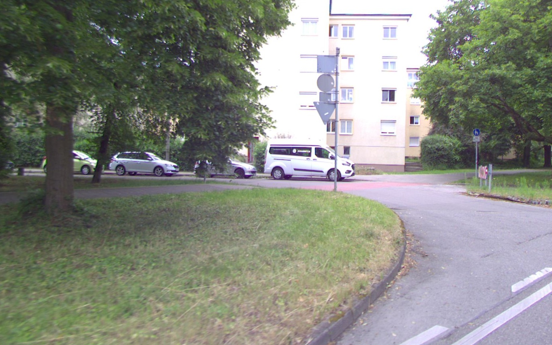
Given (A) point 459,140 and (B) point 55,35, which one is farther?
(A) point 459,140

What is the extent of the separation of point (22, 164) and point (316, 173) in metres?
22.0

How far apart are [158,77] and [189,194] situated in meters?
6.30

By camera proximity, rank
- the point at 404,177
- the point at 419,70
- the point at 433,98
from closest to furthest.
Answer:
the point at 433,98 < the point at 404,177 < the point at 419,70

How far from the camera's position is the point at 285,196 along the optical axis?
36.6 ft

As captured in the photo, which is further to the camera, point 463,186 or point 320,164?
point 320,164

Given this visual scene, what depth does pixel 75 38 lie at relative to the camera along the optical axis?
522 cm

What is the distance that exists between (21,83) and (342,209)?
6518 millimetres

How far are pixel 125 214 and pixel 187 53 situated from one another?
4218 mm

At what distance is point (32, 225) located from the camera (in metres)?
7.08

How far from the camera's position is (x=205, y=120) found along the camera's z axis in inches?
235

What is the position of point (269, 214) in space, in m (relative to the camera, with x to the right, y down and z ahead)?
(-0.13, 0.84, 8.33)

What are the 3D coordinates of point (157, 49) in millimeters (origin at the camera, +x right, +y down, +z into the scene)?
(-1630, -1635, 5498)

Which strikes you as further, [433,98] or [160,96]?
[433,98]

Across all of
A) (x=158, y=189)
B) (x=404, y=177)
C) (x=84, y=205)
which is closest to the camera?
(x=84, y=205)

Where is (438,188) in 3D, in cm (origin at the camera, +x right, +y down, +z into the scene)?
(695, 68, 1682)

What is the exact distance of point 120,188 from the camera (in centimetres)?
1290

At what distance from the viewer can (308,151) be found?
22325mm

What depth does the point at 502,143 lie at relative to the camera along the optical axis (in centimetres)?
3889

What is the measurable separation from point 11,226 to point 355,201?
7.58 m

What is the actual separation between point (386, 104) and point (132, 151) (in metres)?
26.0

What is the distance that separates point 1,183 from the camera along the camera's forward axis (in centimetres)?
1596

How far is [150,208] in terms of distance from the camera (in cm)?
961
